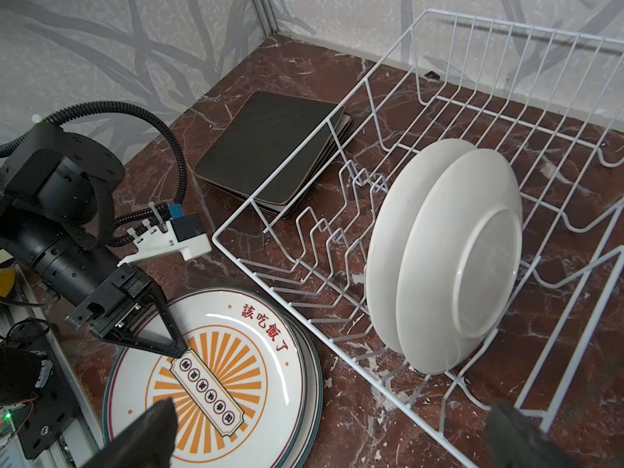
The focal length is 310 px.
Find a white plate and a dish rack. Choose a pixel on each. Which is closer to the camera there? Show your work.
White plate: pixel (417, 178), depth ≈ 24.8 cm
Dish rack: pixel (576, 102), depth ≈ 47.3 cm
Compare the depths: 24.8 < 47.3
Answer: white plate
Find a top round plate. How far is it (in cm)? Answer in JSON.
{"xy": [234, 385], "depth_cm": 35.2}
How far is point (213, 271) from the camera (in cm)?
47.3
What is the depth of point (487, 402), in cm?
32.0
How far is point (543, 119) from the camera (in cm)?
47.3
